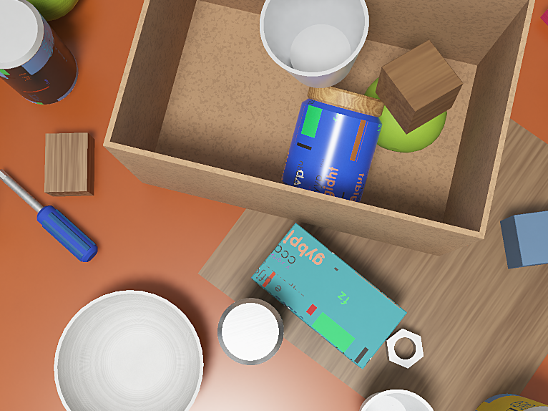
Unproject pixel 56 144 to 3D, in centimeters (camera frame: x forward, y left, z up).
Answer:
(74.4, 20.9, 5.8)

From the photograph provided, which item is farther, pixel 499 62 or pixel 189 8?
pixel 189 8

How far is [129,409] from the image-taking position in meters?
0.724

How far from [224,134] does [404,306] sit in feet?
0.799

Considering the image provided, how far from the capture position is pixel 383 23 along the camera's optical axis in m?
0.730

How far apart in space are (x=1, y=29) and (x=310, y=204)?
306 mm

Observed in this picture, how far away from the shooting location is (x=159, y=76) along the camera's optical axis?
0.707 metres

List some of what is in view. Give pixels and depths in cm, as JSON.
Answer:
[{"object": "block", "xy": [69, 165], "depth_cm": 74.1}, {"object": "jar", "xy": [333, 142], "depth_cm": 65.3}, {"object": "cup", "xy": [315, 34], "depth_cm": 65.7}]

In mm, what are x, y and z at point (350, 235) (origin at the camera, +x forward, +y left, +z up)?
(756, -75, -29)

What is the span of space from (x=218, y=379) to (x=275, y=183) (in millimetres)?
242

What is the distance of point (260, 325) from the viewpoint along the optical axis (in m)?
0.612

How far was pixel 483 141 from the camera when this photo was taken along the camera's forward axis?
0.651m

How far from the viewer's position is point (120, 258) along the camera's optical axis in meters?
0.756

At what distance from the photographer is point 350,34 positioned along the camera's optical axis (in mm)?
637

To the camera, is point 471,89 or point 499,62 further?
point 471,89

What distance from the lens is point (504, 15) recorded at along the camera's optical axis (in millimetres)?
652

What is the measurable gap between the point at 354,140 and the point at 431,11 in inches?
5.40

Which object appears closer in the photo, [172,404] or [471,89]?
[172,404]
